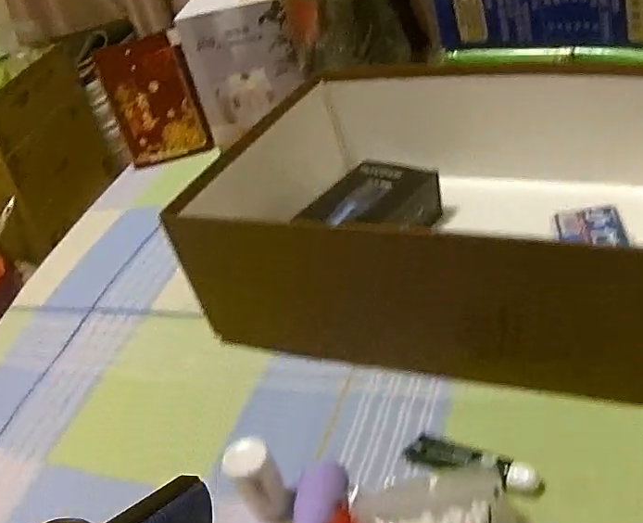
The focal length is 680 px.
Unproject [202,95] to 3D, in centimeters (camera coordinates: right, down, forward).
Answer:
(-14.2, -19.4, 79.0)

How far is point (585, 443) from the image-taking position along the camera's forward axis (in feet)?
1.218

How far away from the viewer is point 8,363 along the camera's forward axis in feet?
2.008

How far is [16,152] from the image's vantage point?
4.442 ft

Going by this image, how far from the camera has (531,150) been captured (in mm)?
585

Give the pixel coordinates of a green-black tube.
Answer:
(469, 460)

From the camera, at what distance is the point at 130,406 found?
1.691ft

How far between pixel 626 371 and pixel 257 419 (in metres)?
0.246

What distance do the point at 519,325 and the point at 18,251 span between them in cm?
128.2

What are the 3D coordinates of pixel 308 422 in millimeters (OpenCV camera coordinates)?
(-10, 106, 451)

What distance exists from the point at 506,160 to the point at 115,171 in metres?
1.354

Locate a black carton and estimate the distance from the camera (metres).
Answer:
(371, 197), 0.567 metres

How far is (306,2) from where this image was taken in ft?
2.332

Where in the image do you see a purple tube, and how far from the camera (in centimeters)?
[318,511], 34.7 centimeters

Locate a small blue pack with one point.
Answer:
[594, 225]

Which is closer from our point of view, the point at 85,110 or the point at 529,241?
the point at 529,241

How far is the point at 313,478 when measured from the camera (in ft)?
1.220

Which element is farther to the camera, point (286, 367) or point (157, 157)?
point (157, 157)

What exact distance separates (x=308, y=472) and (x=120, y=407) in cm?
20.1

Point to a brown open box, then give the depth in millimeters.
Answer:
[441, 307], 406 millimeters

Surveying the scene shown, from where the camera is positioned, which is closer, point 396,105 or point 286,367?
point 286,367

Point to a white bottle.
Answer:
(256, 476)

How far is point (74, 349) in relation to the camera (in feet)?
1.975
